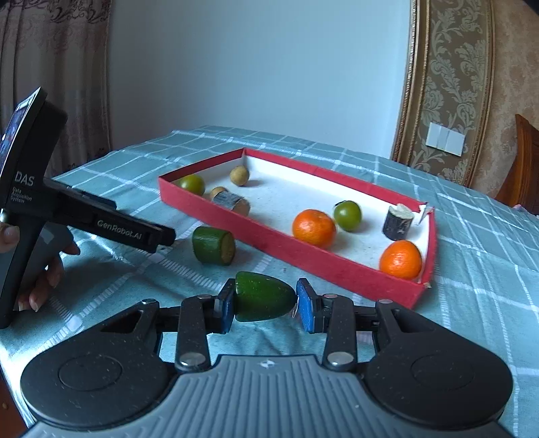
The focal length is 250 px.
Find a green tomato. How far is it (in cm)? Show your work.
Location: (347, 215)
Edges: (347, 200), (347, 231)
Apparent size = 231 − 200 = 31 px
True size ≈ 3.5 cm
Depth = focal length × true size ÷ apparent size = 250 × 3.5 ÷ 31 = 28.2 cm
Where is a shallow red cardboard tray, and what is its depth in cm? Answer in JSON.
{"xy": [363, 280], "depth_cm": 19.0}
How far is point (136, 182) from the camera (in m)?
0.361
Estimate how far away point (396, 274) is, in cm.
19.4
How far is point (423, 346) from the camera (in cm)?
5.4
